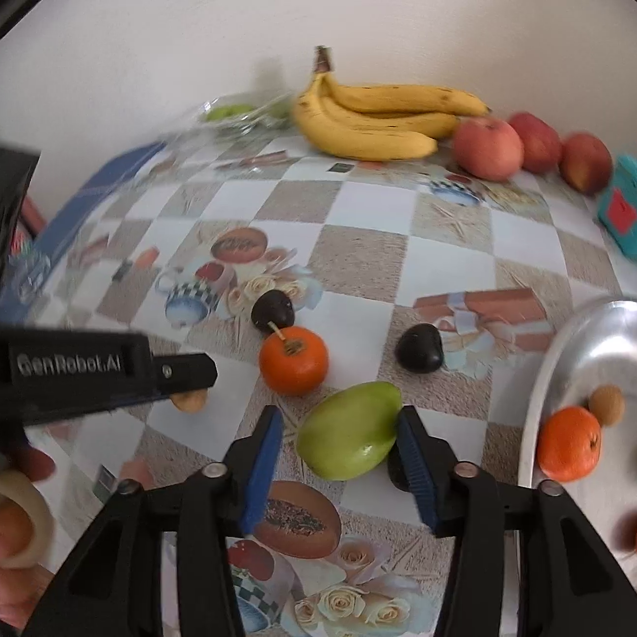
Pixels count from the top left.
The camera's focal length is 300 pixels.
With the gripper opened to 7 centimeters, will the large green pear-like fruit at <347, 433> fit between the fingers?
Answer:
Yep
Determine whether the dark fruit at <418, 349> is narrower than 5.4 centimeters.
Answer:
Yep
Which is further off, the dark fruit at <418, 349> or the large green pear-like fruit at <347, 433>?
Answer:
The dark fruit
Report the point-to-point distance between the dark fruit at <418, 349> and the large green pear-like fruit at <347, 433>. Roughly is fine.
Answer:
6 centimeters
